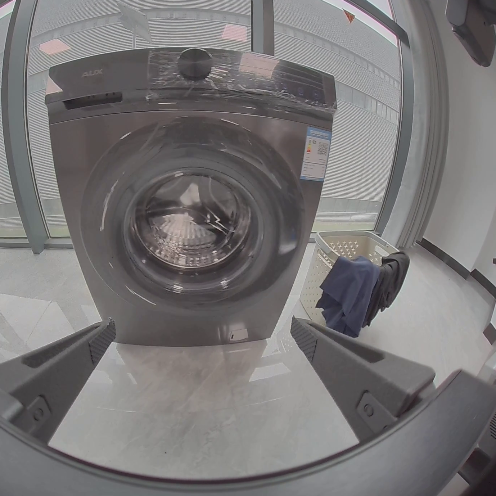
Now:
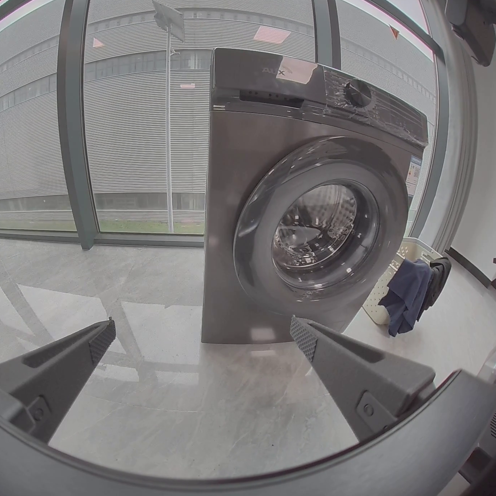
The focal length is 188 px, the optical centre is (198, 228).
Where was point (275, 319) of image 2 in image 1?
[174, 321]
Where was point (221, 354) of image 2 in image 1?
[131, 354]
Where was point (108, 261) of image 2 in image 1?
[53, 264]
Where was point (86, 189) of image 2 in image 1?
[33, 195]
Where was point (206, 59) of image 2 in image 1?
hidden
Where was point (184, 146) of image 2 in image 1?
hidden
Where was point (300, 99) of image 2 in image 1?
[119, 92]
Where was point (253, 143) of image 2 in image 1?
[84, 147]
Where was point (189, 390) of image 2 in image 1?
[94, 386]
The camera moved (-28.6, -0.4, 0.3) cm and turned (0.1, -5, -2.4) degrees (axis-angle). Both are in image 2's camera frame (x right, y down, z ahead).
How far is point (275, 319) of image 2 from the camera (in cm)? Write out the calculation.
In image 1: (174, 321)
Lens distortion: too large to triangulate
Estimated depth ≈ 53.2 cm
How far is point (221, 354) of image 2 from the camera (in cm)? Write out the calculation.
In image 1: (131, 354)
Lens distortion: too large to triangulate
Estimated depth ≈ 58.5 cm
